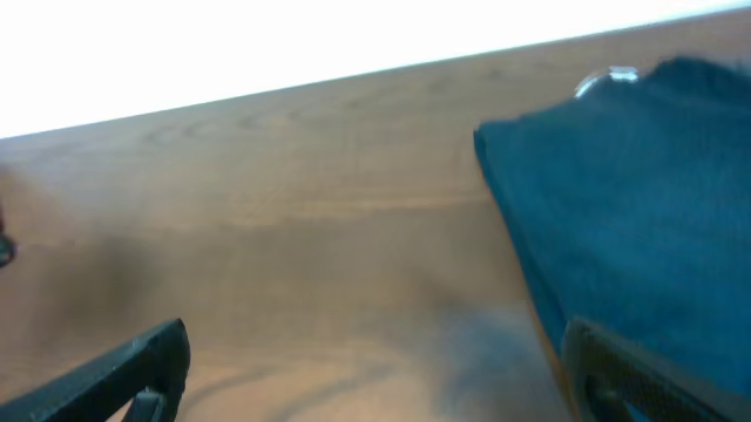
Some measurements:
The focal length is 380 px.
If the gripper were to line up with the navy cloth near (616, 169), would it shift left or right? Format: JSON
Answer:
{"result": "right"}
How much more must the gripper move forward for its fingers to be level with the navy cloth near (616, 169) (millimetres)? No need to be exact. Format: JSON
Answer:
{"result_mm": 275}
